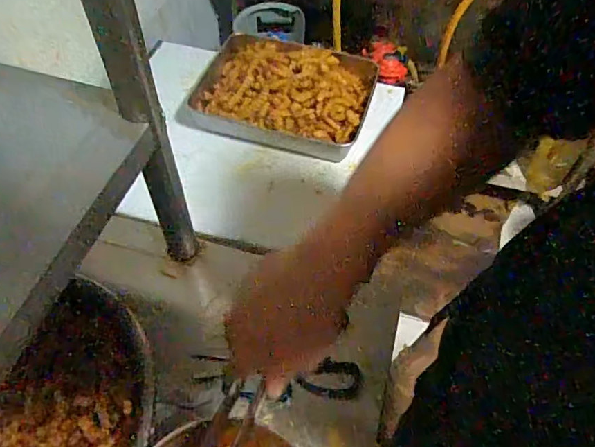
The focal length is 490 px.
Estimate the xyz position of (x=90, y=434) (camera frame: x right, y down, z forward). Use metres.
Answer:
(-0.199, 0.202, 0.482)

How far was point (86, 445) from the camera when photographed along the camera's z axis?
18.82 inches

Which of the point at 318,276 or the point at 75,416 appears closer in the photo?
the point at 75,416

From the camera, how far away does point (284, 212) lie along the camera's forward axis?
0.844 meters

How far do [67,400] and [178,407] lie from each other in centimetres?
11.1

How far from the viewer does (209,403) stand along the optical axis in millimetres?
548

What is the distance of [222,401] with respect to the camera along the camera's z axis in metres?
0.549

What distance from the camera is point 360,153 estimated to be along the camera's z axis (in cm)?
83.3

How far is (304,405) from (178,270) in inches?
9.22

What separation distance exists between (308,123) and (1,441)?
1.945ft

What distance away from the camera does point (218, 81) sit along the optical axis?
894mm

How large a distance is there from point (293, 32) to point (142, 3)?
38.2cm

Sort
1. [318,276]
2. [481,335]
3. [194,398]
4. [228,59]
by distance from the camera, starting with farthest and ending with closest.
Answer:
[228,59] > [318,276] > [194,398] > [481,335]

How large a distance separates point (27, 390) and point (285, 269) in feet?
1.004

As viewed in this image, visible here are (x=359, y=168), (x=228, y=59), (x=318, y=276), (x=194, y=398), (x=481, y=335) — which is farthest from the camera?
(x=228, y=59)

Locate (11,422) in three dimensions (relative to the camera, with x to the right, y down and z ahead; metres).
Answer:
(-0.266, 0.184, 0.466)

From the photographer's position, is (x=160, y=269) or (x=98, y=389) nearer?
(x=98, y=389)

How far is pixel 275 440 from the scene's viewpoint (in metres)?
0.492

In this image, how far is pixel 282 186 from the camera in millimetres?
837

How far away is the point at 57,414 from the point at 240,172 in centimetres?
46.3

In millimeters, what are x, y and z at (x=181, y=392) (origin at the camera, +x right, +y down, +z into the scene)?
(-127, 185, 548)

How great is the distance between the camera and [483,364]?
0.457 metres

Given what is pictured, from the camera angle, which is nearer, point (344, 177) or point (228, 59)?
point (344, 177)
